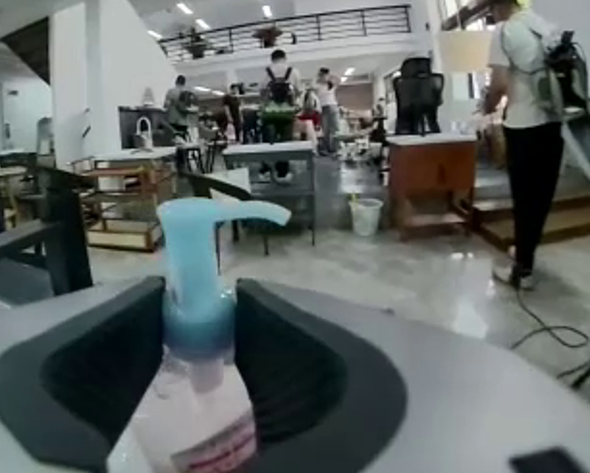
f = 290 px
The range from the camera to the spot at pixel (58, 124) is 254 cm.
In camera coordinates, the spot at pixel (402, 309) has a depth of 163 cm.
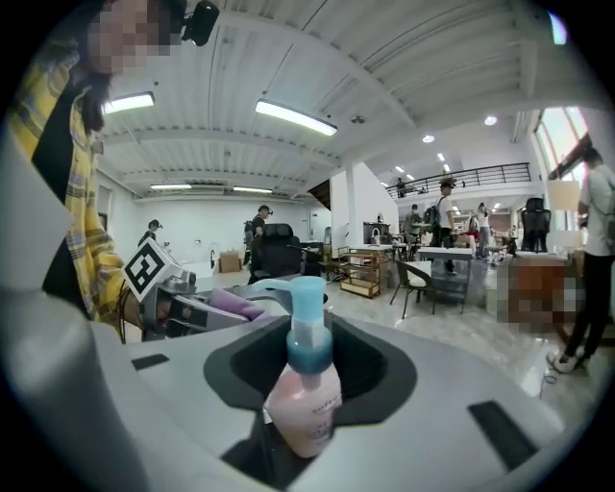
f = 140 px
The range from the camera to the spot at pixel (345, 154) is 298 cm.
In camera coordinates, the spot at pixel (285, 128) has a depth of 210 cm.
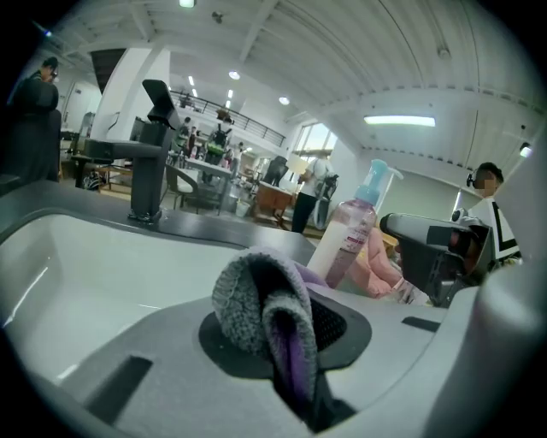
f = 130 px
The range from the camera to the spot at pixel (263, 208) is 261 cm.
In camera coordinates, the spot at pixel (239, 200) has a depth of 241 cm.
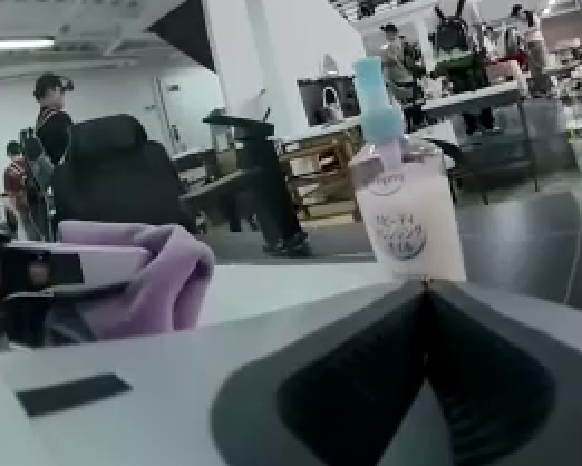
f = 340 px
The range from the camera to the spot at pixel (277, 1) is 301 cm.
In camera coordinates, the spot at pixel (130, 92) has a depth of 491 cm.
